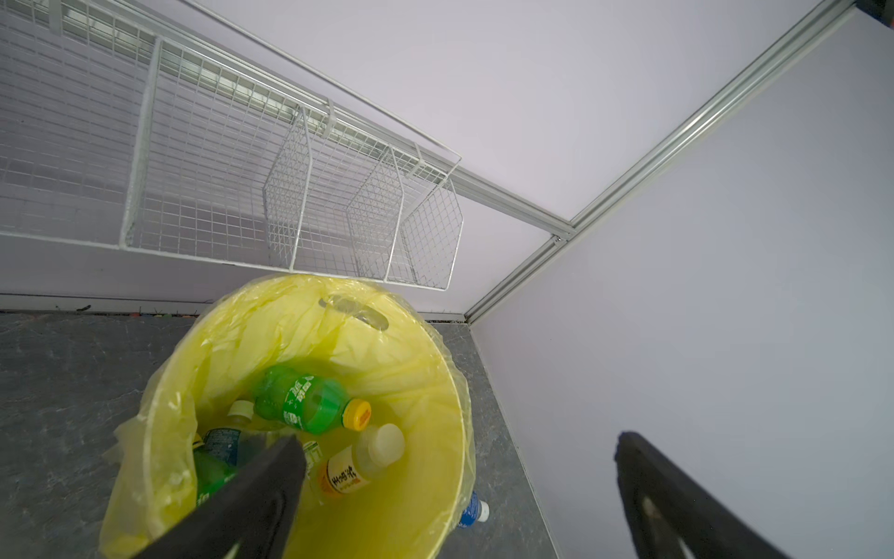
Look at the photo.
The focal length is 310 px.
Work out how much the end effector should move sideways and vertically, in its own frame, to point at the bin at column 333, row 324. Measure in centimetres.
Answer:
left 14.3 centimetres and down 13.7 centimetres
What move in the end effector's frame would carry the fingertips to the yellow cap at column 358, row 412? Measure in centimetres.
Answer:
left 10.7 centimetres, down 21.3 centimetres and forward 20.3 centimetres
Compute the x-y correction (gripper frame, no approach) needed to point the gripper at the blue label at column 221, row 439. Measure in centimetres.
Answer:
left 28.1 centimetres and down 25.4 centimetres
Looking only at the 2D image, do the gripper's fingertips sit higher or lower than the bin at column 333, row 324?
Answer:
lower
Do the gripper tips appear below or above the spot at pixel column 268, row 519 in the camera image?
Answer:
above
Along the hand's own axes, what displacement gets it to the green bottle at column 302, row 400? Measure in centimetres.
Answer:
left 17.2 centimetres, down 20.0 centimetres and forward 20.8 centimetres
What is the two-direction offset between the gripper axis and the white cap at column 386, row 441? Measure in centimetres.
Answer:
left 7.5 centimetres and down 24.1 centimetres
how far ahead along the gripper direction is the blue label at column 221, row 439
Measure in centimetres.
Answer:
20.3 centimetres
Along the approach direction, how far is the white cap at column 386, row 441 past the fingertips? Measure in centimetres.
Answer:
18.9 centimetres
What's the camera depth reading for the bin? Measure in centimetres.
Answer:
38.8 centimetres
